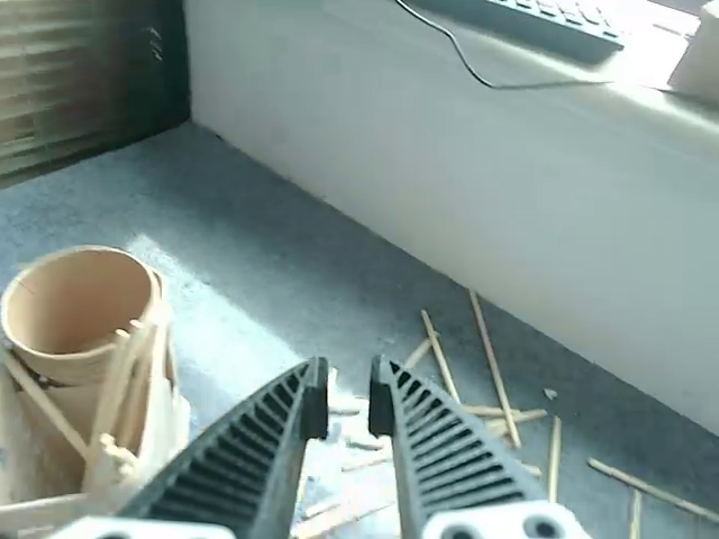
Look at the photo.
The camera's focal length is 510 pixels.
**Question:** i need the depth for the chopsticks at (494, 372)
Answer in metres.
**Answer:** 0.481

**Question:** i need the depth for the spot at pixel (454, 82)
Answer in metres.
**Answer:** 0.456

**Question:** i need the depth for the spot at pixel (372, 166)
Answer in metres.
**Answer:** 0.574

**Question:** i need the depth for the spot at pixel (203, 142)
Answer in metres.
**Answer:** 0.684

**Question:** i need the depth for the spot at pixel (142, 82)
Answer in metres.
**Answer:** 0.661

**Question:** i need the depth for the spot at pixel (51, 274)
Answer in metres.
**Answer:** 0.274

